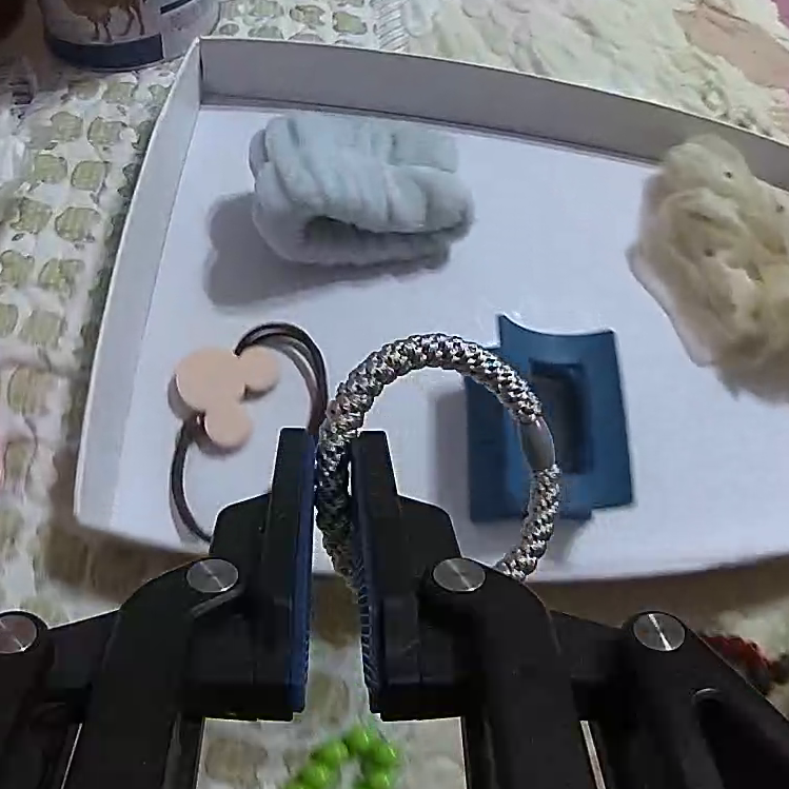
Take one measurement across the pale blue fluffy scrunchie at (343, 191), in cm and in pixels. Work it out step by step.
True size ≈ 5.6 cm
Opposite edges: (361, 117), (361, 264)
Size in the image = 264 - 117 = 147 px
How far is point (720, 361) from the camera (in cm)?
24.4
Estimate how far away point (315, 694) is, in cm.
17.4
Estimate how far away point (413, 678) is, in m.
0.07
